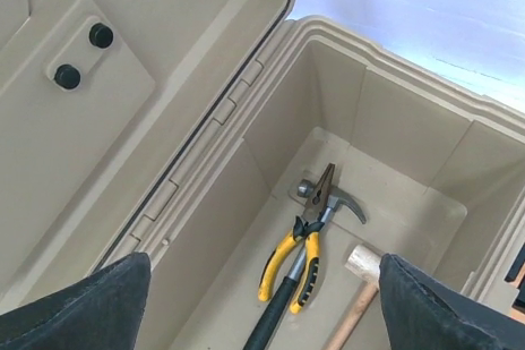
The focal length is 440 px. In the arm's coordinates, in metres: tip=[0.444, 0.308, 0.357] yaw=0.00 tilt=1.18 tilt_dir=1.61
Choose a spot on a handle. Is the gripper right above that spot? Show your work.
Handle: at (266, 326)
Where the gripper would land: (302, 322)
Offset right in the image ≈ -0.036 m
Offset up in the image ≈ -0.005 m
Image right, in the arm's axes = (cos(yaw), sin(yaw)) = (cos(0.00), sin(0.00)) = (1.000, 0.000)
Image up, in the arm's axes = (-sin(yaw), cos(yaw)) = (0.000, 1.000)
Move = offset right * image right + offset up * image up = -0.036 * (1.000, 0.000) + (-0.005) * (0.000, 1.000) = (-0.036, -0.005) m
Goal = tip + move = (0.444, 0.308) + (-0.036, -0.005) = (0.408, 0.303) m
Length of the move = sqrt((-0.036)^2 + (-0.005)^2) = 0.036 m
Lined up (within 0.02 m)? 0.036 >= 0.02, so no
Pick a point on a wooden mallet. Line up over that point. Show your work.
Wooden mallet: at (364, 262)
Where the gripper would land: (302, 322)
Offset right in the image ≈ 0.066 m
Offset up in the image ≈ 0.058 m
Image right, in the arm's axes = (cos(yaw), sin(yaw)) = (cos(0.00), sin(0.00)) = (1.000, 0.000)
Image up, in the arm's axes = (-sin(yaw), cos(yaw)) = (0.000, 1.000)
Move = offset right * image right + offset up * image up = 0.066 * (1.000, 0.000) + 0.058 * (0.000, 1.000) = (0.066, 0.058) m
Goal = tip + move = (0.444, 0.308) + (0.066, 0.058) = (0.510, 0.366) m
Length of the move = sqrt(0.066^2 + 0.058^2) = 0.088 m
Already lined up (within 0.02 m)? 0.088 >= 0.02, so no
